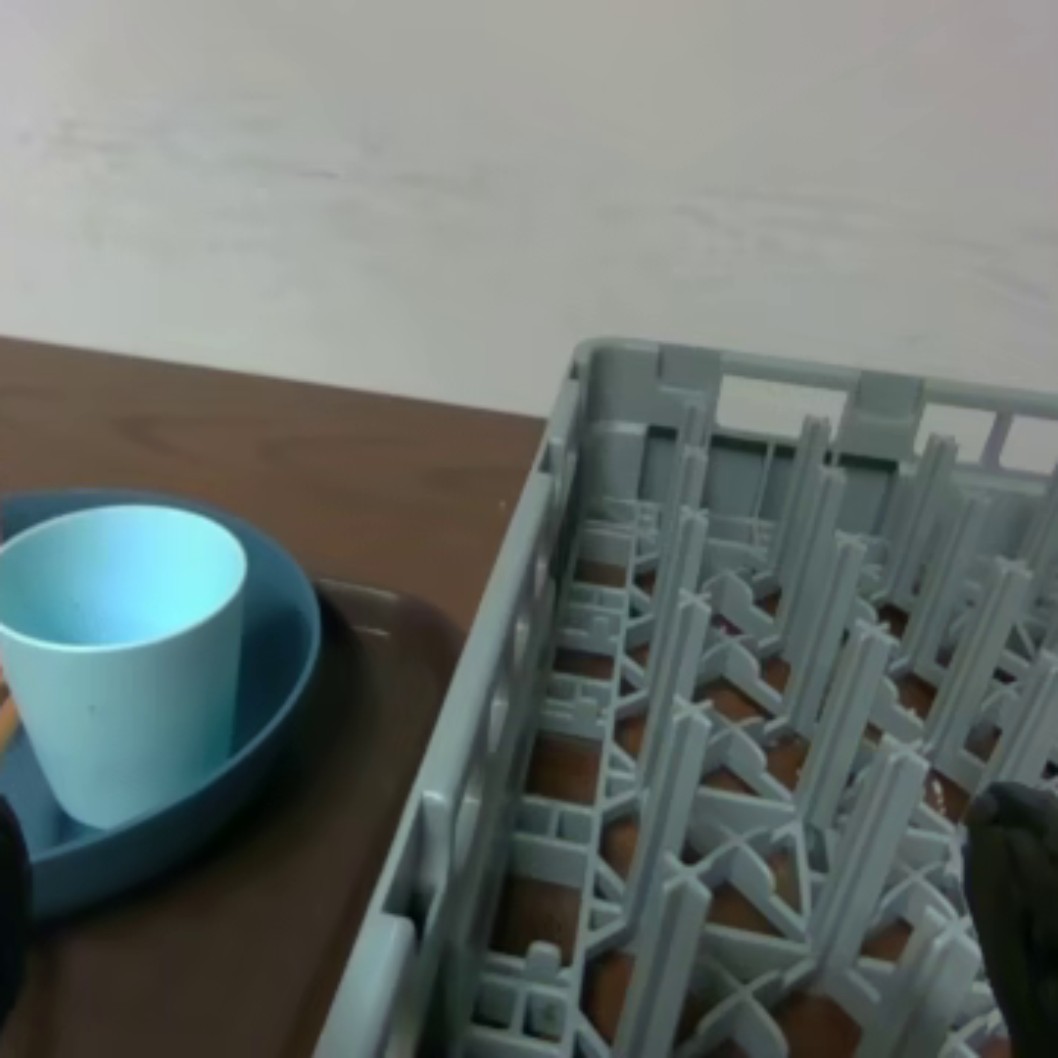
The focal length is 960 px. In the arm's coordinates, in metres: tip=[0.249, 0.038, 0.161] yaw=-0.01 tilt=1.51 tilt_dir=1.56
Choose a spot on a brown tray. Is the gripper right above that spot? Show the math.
Brown tray: pixel (195, 971)
Spot straight below the gripper: below the picture
Error right in the picture ≈ -0.072 m
Error up in the picture ≈ 0.109 m
Picture right, in the arm's axes = (cos(yaw), sin(yaw)) = (cos(-0.01), sin(-0.01)) = (1.000, -0.010)
Picture up, in the arm's axes = (-sin(yaw), cos(yaw)) = (0.010, 1.000)
Move = error right * picture right + error up * picture up = -0.072 * (1.000, -0.010) + 0.109 * (0.010, 1.000) = (-0.071, 0.110) m
Goal = tip + move = (0.249, 0.038) + (-0.071, 0.110) = (0.178, 0.148) m
Distance to move = sqrt((-0.071)^2 + 0.110^2) = 0.131 m
Lined up (within 0.02 m)? 0.131 >= 0.02, so no
